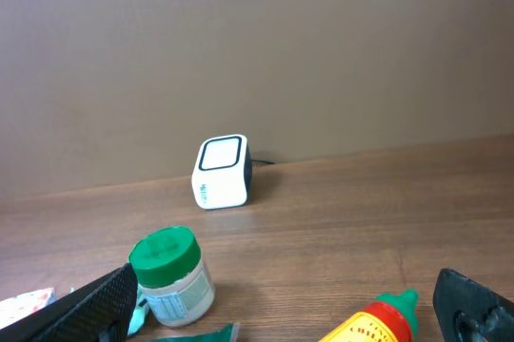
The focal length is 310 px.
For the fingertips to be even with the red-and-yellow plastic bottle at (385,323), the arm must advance 87 millimetres.
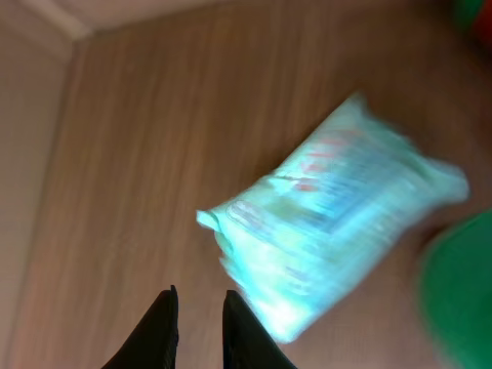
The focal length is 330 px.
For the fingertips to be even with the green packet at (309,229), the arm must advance 95 millimetres.
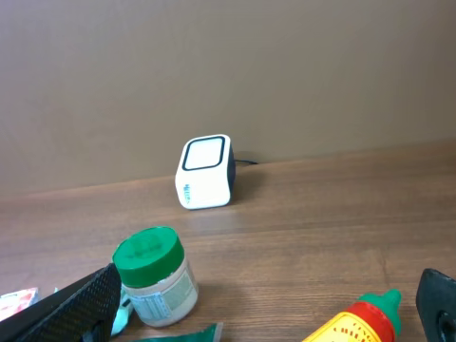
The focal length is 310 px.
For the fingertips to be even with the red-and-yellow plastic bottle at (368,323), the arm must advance 87 millimetres.
